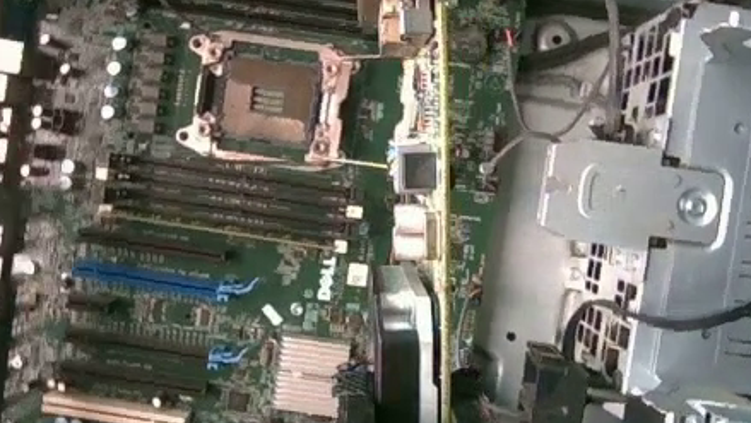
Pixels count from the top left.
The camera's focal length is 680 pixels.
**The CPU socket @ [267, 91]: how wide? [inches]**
Around 3.4 inches across.

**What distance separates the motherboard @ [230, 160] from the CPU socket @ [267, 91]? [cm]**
Roughly 4.7 centimetres.

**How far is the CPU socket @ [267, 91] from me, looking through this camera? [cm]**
About 40.2 centimetres.

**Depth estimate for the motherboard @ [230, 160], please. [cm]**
It's roughly 40.3 centimetres from the lens.

